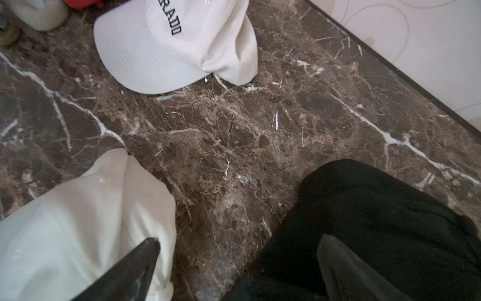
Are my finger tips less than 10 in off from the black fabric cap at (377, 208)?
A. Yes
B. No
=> A
